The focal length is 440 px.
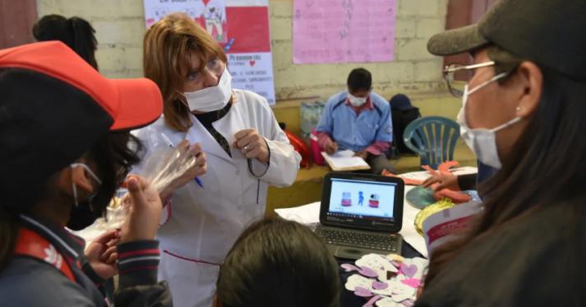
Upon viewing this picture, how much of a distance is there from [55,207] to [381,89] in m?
3.97

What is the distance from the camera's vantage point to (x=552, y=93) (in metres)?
0.64

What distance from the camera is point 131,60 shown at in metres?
3.73

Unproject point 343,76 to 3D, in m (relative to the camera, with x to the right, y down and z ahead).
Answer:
(0.50, -0.76, 4.31)

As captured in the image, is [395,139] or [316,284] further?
[395,139]

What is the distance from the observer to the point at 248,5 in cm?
383

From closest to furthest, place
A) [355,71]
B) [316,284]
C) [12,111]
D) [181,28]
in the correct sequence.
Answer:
1. [12,111]
2. [316,284]
3. [181,28]
4. [355,71]

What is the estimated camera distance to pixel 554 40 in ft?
2.01

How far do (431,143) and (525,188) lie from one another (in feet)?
9.40

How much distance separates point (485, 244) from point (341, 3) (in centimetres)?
374

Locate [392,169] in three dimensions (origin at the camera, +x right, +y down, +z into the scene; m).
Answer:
(0.81, 0.13, 3.58)

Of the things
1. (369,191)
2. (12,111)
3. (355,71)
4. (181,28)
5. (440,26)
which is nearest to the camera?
(12,111)

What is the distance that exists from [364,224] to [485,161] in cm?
90

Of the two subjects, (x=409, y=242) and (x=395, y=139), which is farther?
(x=395, y=139)

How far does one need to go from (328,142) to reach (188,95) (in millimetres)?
2161

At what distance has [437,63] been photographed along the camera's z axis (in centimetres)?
456

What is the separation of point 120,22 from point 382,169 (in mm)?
2483

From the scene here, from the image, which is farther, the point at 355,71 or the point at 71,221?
the point at 355,71

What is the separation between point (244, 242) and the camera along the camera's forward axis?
886 mm

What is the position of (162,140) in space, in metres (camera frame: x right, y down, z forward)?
(-0.45, -0.05, 1.51)

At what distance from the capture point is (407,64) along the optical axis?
14.7ft

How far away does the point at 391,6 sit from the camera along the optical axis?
4.23 meters

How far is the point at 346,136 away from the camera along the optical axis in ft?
12.3
